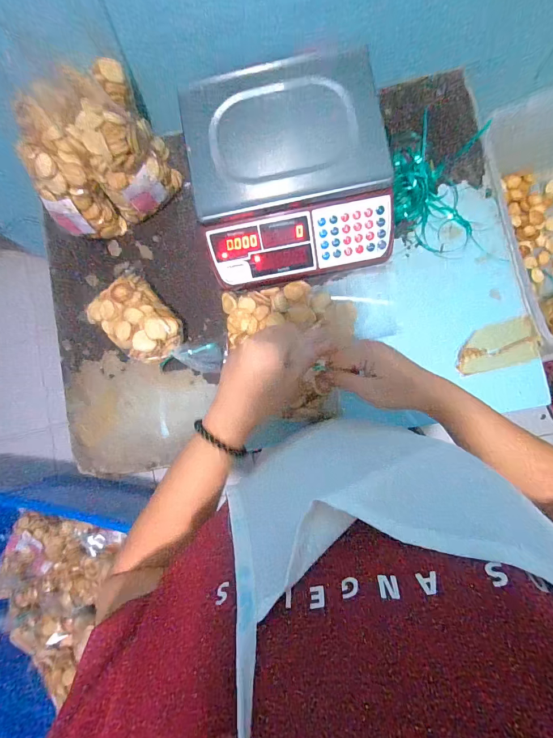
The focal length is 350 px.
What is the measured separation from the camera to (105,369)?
0.628 meters

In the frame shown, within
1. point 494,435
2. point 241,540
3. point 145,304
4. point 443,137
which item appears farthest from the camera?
point 443,137

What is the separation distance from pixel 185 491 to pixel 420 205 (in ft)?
1.850

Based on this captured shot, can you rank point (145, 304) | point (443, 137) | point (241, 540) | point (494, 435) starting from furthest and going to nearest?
point (443, 137), point (145, 304), point (494, 435), point (241, 540)

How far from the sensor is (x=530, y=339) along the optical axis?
55.3cm

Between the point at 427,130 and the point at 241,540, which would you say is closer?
the point at 241,540

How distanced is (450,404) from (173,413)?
1.437 ft

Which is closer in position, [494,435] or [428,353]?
[494,435]

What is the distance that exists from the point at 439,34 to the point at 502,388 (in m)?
0.616

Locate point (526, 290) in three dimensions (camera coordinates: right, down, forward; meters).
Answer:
(0.416, -0.131, 0.577)

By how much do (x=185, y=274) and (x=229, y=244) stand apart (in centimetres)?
14.4

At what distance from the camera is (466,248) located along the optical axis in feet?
1.905

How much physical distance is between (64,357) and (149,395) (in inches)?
6.95

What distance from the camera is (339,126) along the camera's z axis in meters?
0.529

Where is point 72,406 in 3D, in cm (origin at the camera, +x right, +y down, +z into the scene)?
(-37.3, 6.8, 63.2)

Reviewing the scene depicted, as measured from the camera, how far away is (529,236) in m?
0.797

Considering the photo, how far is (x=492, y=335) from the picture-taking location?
1.832 ft

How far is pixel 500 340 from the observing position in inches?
21.94

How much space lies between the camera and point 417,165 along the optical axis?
22.77 inches

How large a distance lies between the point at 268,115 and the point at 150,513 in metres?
0.582

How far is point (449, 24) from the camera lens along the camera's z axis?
592 millimetres

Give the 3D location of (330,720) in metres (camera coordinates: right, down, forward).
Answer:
(0.028, 0.182, 0.180)

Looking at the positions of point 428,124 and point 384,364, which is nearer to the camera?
point 384,364
